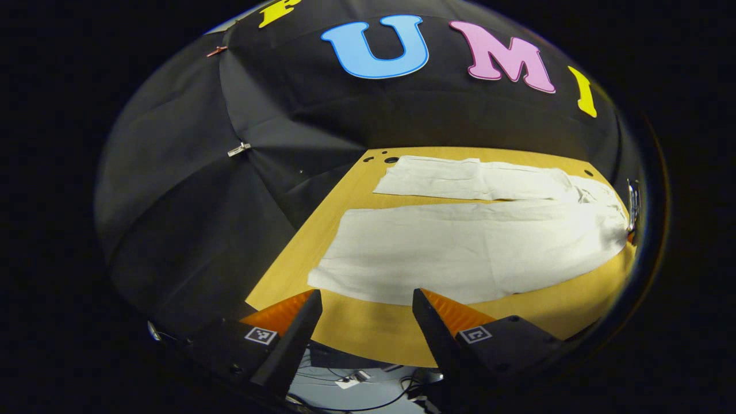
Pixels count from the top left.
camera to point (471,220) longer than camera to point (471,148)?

No.

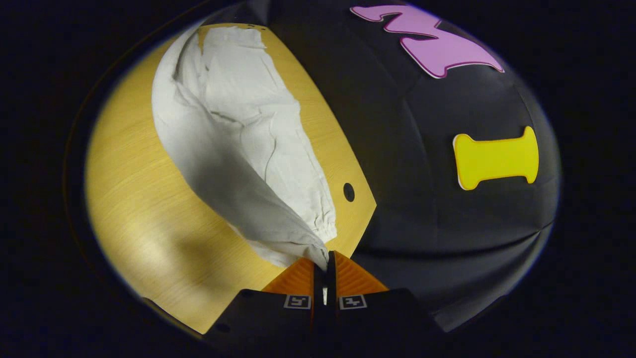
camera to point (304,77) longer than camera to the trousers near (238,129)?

Yes.

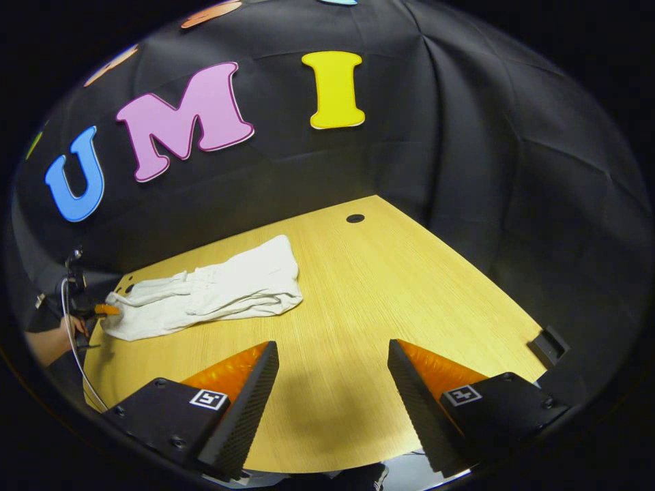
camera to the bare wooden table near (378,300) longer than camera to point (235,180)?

No.

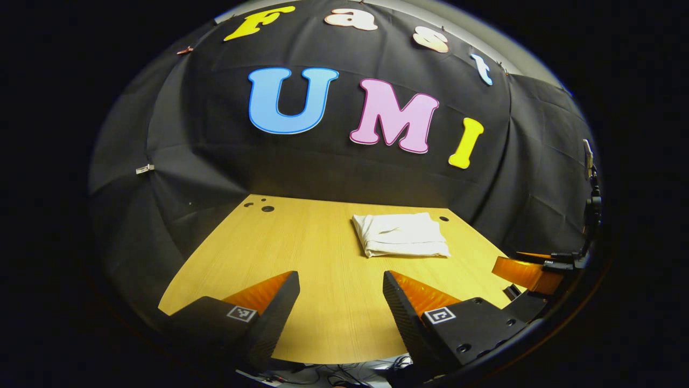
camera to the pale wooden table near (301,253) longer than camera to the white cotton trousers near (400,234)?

No.

